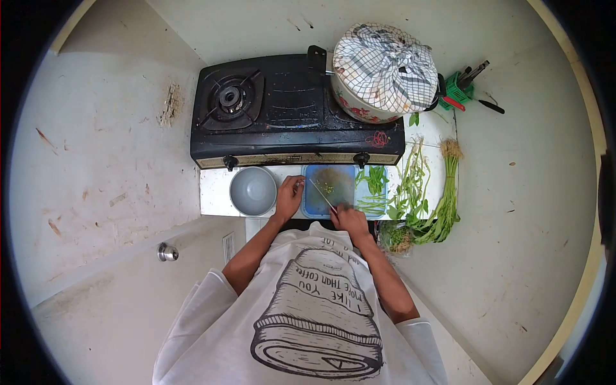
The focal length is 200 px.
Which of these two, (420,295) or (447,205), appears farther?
(420,295)

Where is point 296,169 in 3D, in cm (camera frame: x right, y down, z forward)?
(-5.7, -10.4, 67.1)

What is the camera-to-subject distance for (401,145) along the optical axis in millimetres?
565

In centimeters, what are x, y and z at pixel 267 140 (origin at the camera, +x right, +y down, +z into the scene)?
(-13.4, -17.7, 55.7)

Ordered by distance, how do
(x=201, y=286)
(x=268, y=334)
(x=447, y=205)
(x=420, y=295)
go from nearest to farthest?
(x=268, y=334), (x=201, y=286), (x=447, y=205), (x=420, y=295)

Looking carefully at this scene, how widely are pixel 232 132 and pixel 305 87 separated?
0.857 ft

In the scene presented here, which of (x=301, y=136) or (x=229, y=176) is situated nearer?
(x=301, y=136)

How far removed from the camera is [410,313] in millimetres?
366

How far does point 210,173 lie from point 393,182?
0.70 meters

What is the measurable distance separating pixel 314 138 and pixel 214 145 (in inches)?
12.36

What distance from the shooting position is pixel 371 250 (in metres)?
0.50

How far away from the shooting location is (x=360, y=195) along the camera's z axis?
692mm

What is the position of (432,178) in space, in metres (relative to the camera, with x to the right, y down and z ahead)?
(0.492, -0.086, 0.699)

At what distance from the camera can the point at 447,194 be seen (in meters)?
0.67

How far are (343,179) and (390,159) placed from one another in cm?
17.8

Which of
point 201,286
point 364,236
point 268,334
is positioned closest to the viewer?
point 268,334

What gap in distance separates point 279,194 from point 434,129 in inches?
26.83

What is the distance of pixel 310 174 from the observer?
66.2 cm

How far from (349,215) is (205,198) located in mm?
545

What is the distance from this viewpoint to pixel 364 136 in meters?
0.56

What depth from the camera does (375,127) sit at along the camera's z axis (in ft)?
1.83

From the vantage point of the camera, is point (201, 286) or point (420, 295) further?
point (420, 295)

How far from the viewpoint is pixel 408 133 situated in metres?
0.69
